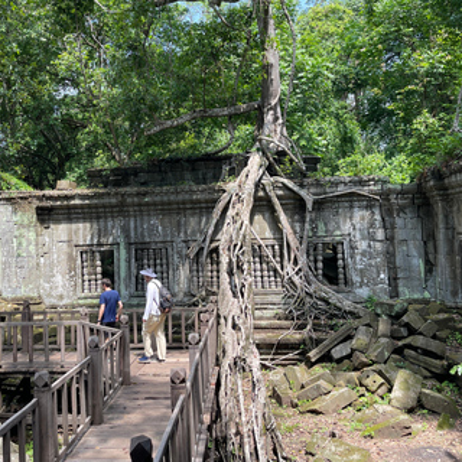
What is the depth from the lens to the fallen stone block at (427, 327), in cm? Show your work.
Edge pixels: (435, 322), (423, 335)
Actual size across the view ~ 28.7 cm
Apparent size = sqrt((435 - 423)**2 + (335 - 322)**2) = 18 px
Focal length ~ 470 px
Distance from the camera = focal length * actual size / apparent size = 470 * 28.7 / 18 = 749.4 cm
